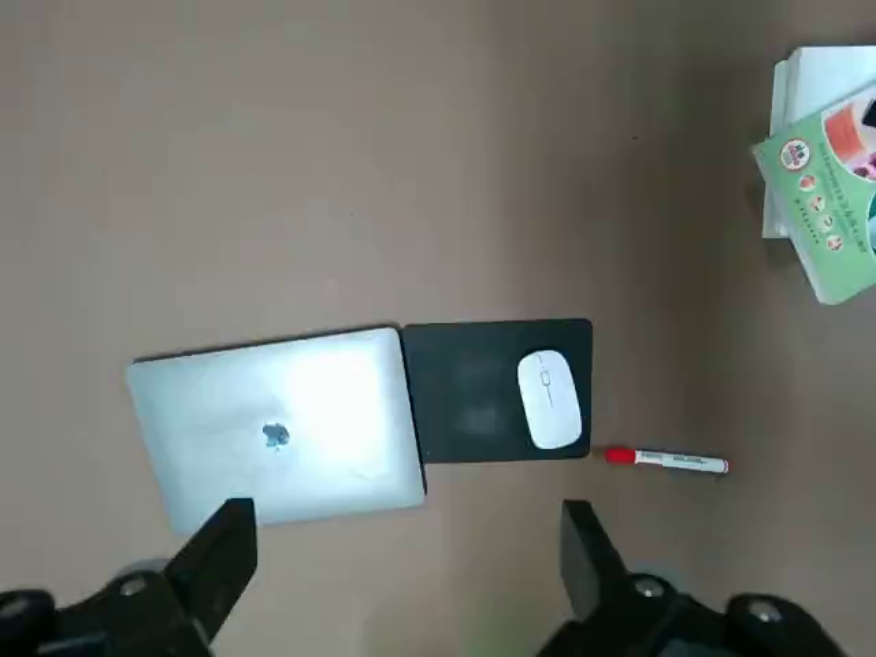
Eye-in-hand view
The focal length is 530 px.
Input: is the gripper right of the black mousepad
Write 1 for yes and 0 for no.
Output: 0
Input: Advance the TCP 1m along its approach direction: would it remain short of the black mousepad? Write 1 for yes and 0 for no.
Output: 0
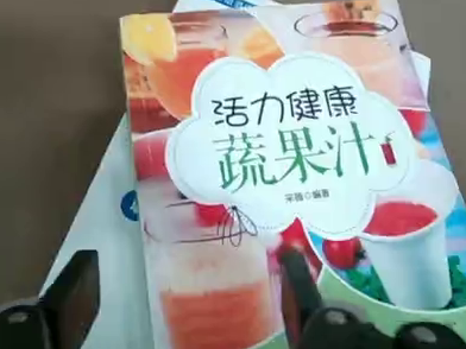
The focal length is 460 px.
Input: is the gripper right of the book near 295,141
Write 1 for yes and 0 for no.
Output: 0
Input: Advance the TCP 0.2m along its approach direction: would it remain short of the book near 295,141? Write 1 for yes and 0 for no.
Output: 0
